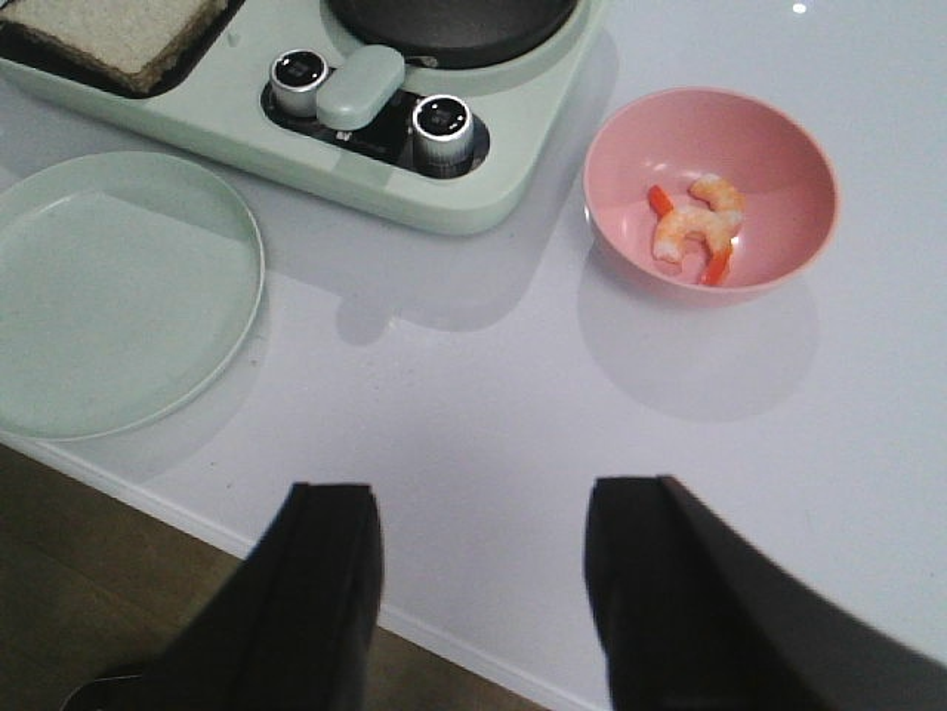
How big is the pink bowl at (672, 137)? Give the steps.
Actual size ≈ 13.0 cm
Opposite edges: (586, 196), (836, 196)
Size in pixels = 836 − 586 = 250 px
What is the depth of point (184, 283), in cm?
42.5
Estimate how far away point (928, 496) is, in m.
0.38
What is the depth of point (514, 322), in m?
0.42
